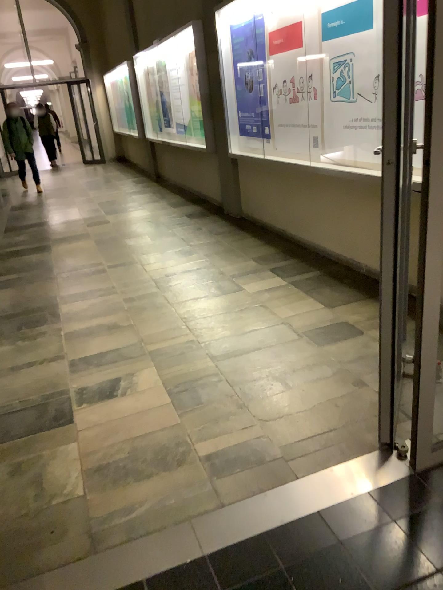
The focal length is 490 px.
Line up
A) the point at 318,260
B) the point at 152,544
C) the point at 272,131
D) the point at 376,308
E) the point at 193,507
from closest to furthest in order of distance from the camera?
the point at 152,544 < the point at 193,507 < the point at 376,308 < the point at 318,260 < the point at 272,131

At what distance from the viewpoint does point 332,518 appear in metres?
1.63

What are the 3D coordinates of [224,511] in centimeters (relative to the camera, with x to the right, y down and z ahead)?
(1, 78, 171)

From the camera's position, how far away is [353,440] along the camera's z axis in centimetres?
199

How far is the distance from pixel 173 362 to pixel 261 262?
175 cm

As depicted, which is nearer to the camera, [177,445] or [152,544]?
[152,544]

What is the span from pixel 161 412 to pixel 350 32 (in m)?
2.68

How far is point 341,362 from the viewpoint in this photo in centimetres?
256

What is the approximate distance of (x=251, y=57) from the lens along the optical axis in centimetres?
456

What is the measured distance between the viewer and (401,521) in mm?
1596

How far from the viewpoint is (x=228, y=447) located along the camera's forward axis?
2033 millimetres

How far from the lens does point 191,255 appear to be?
4.65m

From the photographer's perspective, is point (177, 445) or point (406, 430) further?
point (177, 445)

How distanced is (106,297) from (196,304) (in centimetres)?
80

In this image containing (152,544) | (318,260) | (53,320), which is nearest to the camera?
(152,544)

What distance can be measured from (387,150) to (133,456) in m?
1.60

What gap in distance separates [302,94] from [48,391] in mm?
2961

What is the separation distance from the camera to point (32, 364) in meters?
2.95

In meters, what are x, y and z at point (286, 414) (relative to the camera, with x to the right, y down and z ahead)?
(0.29, 0.57, 2.20)

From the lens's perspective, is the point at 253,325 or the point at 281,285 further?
the point at 281,285

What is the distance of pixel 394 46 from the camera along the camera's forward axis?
148cm

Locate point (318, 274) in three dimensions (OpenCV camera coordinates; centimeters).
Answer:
(78, -11, 390)

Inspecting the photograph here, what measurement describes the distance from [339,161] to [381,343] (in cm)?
190
